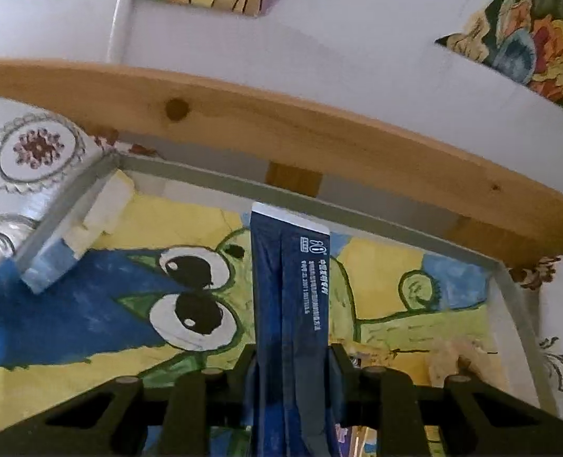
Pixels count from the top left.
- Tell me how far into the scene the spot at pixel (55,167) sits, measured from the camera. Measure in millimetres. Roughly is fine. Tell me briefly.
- 234 mm, roughly.
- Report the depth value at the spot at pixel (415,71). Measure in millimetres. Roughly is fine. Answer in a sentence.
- It's about 341 mm away.
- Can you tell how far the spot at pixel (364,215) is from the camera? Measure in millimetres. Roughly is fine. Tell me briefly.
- 310 mm.
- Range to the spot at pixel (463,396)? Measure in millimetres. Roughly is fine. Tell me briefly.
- 80 mm, roughly.
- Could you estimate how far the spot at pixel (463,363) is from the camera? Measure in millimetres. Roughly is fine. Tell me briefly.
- Around 211 mm.
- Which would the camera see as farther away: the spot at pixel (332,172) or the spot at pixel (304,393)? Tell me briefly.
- The spot at pixel (332,172), I'd say.
